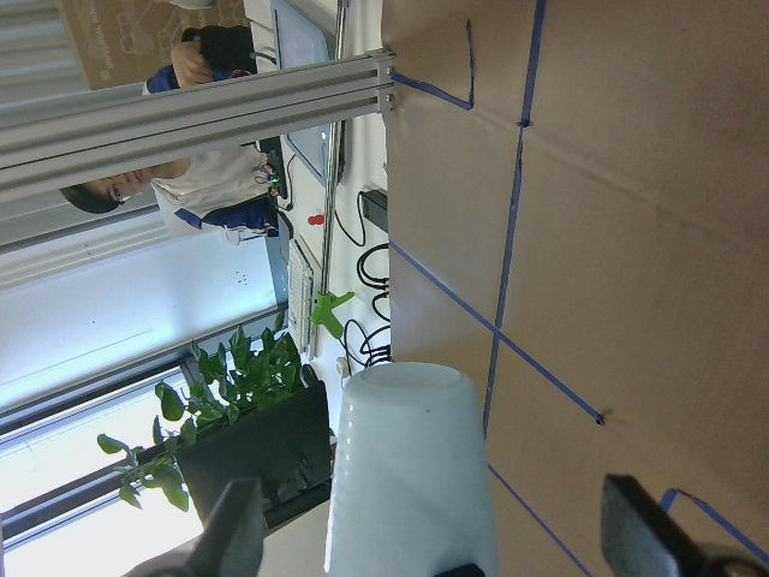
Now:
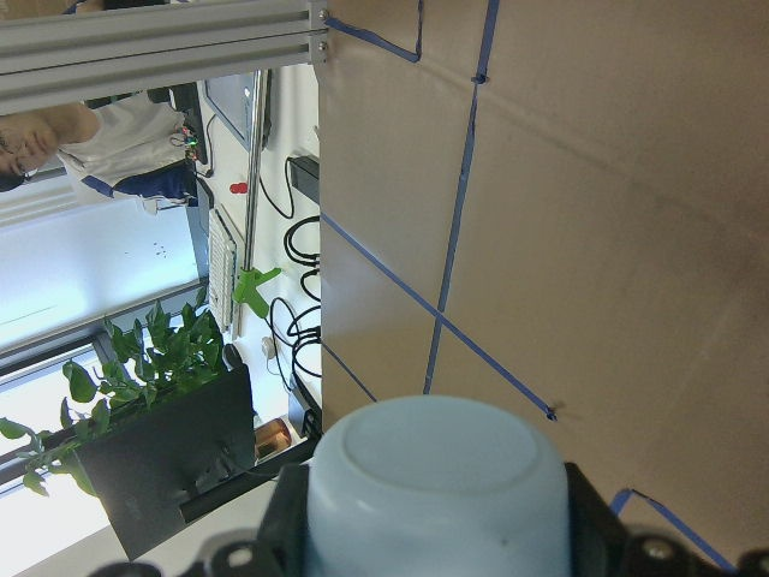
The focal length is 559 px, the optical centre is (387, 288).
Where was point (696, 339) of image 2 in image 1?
[722, 346]
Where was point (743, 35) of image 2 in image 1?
[739, 84]
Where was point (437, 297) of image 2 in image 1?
[495, 314]
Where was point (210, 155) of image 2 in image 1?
[290, 190]
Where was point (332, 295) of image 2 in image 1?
[400, 315]
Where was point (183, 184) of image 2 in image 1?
[264, 215]
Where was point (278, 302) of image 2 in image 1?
[351, 323]
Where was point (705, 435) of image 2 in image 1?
[738, 435]
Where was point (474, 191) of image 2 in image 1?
[523, 219]
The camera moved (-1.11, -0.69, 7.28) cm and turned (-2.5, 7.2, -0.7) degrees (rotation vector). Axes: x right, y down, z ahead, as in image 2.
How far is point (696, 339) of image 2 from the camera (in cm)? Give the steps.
In image 1: (722, 346)
Lens distortion: small
Without the rotation = (722, 346) rotated by (2.5, -7.2, 0.7) degrees = (631, 322)
Parallax in x = 631 - 696 = -65 px
Pixels from centre = 631 - 387 = 244 px
Depth = (focal length * move right - pixels from centre * move ahead) / parallax = (559 * (-1.11) - 244 * 7.28) / (-65) = (-620.49 - 1776.32) / (-65) = -2396.81 / (-65) = 36.9 cm
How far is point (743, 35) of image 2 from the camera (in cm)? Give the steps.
In image 1: (739, 84)
Lens distortion: small
Without the rotation = (739, 84) rotated by (2.5, -7.2, 0.7) degrees = (655, 74)
Parallax in x = 655 - 743 = -88 px
Pixels from centre = 655 - 387 = 268 px
Depth = (focal length * move right - pixels from centre * move ahead) / parallax = (559 * (-1.11) - 268 * 7.28) / (-88) = (-620.49 - 1951.04) / (-88) = -2571.53 / (-88) = 29.2 cm
